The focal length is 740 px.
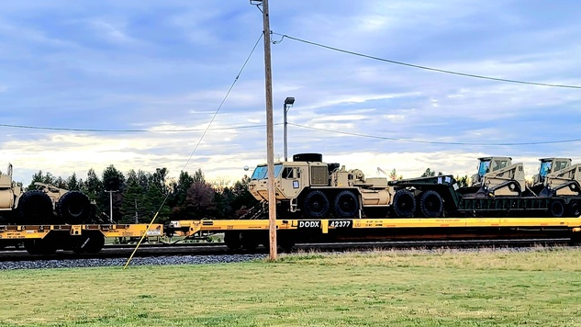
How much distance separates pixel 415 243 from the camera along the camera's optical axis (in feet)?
98.6

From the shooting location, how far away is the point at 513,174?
3354 centimetres

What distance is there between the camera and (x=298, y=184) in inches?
1104

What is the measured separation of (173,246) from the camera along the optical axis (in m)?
27.7

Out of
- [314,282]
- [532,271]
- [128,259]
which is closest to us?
[314,282]

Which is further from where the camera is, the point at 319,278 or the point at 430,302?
the point at 319,278

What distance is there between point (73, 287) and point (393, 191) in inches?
745

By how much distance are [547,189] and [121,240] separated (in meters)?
19.2

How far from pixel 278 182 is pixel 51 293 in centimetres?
1633

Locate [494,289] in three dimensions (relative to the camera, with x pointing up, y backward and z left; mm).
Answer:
(-2045, -12182, -3283)

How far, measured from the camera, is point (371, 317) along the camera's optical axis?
878 centimetres

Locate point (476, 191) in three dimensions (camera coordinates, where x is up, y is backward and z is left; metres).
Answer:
(-1.23, -32.74, -8.07)

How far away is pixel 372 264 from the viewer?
19.0 m

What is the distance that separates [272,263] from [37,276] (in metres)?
6.96

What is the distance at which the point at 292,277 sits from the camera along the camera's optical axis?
1501cm

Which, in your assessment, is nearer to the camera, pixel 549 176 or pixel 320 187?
pixel 320 187

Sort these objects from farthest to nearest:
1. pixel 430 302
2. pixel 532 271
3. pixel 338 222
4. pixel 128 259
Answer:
1. pixel 338 222
2. pixel 128 259
3. pixel 532 271
4. pixel 430 302

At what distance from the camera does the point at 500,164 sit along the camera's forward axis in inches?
1328

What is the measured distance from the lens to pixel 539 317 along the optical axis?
8.84m

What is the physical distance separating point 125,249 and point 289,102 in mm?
13803

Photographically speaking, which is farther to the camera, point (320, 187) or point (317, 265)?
point (320, 187)

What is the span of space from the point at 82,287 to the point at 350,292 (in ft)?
15.5

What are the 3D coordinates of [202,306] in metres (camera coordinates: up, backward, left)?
(-1.94, -9.95, 1.20)
